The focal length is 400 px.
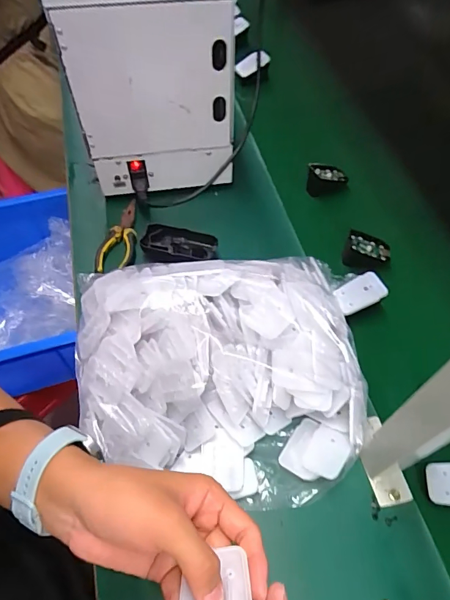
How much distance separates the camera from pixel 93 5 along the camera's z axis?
50.5 centimetres

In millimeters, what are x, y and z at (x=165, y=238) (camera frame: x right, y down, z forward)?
(-90, -81, 628)

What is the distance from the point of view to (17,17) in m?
1.293

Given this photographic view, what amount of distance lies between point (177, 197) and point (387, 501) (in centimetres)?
55.7

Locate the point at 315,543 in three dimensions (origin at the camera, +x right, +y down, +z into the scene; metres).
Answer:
(0.095, 0.259, 0.375)

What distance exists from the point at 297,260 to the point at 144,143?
294mm

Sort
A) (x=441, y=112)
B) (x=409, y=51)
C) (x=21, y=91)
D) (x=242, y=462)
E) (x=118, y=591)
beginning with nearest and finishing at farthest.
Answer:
(x=118, y=591)
(x=242, y=462)
(x=21, y=91)
(x=409, y=51)
(x=441, y=112)

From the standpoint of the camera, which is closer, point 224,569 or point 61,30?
point 224,569

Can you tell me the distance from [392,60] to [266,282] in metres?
1.534

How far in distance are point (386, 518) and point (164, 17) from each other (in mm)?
621

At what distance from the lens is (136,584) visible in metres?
0.330

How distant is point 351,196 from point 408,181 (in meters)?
0.264

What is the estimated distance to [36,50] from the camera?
1331mm

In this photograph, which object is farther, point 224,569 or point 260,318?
point 260,318

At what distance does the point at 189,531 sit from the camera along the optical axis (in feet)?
0.688

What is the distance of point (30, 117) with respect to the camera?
1383mm

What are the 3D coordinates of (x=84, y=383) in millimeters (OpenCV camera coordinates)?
(-165, 104, 452)

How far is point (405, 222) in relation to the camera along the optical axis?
2.047 m

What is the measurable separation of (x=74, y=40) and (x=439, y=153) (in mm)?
1733

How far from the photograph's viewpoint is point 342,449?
409 millimetres

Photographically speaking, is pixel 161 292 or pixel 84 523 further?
pixel 161 292

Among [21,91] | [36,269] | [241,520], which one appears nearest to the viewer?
[241,520]

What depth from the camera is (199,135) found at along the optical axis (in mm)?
646
